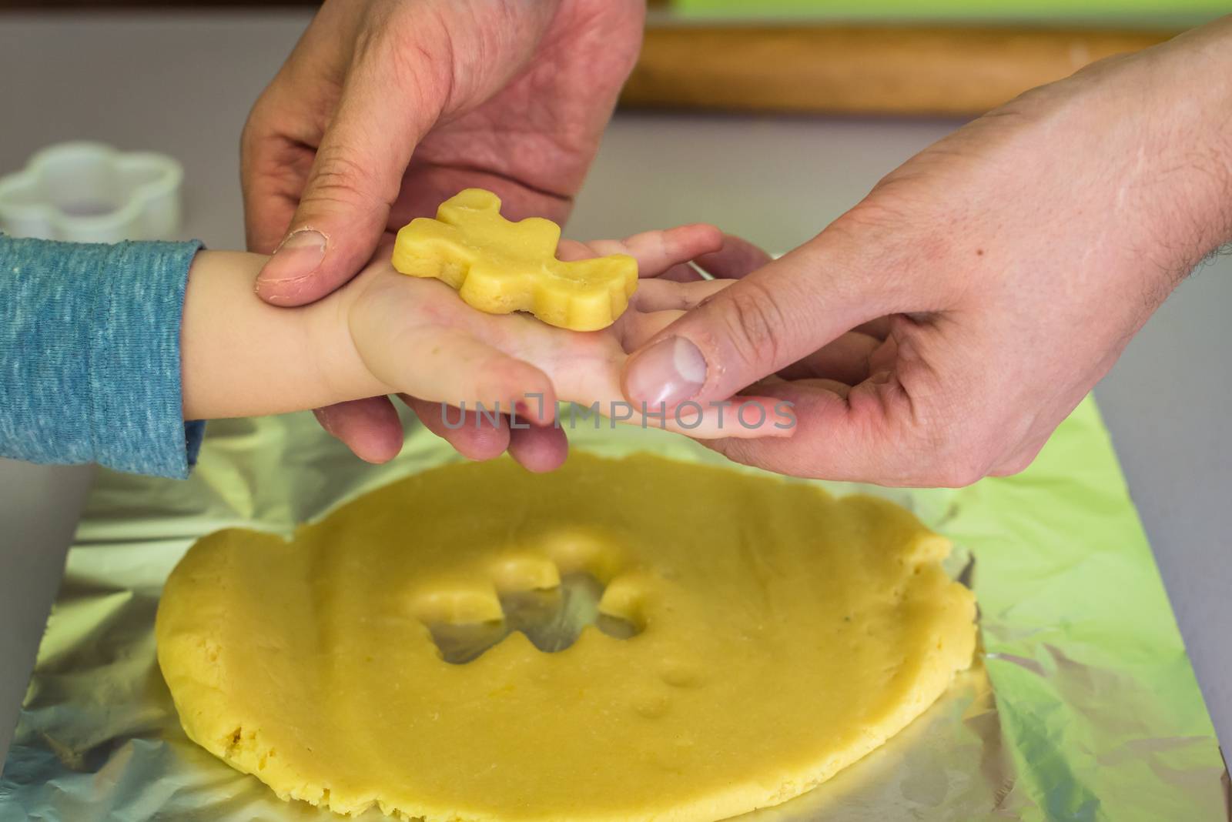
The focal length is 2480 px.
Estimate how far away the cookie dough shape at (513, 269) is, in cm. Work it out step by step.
Edge pixels: (413, 219), (622, 314)
Real size ≈ 5.2 cm
Size in pixels = sqrt((622 - 413)^2 + (314 - 219)^2) = 230 px
Distance from the camera = focal length * real size / size in pixels = 2480 * 5.2 / 230 = 56.1 cm
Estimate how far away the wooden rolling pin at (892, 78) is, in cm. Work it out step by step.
Edge pixels: (644, 36), (1168, 36)
Real size ≈ 17.2 cm
Size in pixels = 1168 - 644 = 524 px
Distance from the camera = focal length * real size / size in pixels = 2480 * 17.2 / 524 = 81.4 cm
